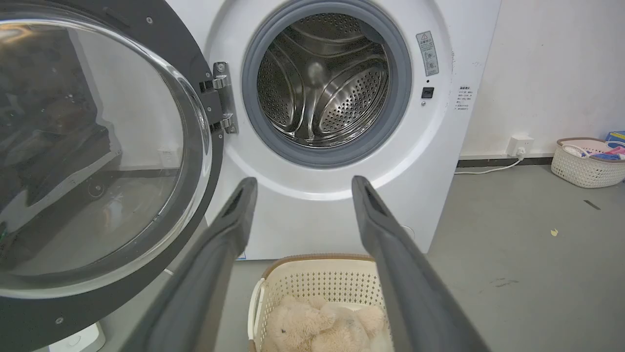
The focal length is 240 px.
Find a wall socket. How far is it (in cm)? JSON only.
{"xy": [519, 141], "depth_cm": 107.1}
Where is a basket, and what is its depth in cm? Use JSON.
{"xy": [335, 276], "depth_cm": 55.3}
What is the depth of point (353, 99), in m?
0.832
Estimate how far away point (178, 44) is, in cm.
34.3
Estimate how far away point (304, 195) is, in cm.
58.0
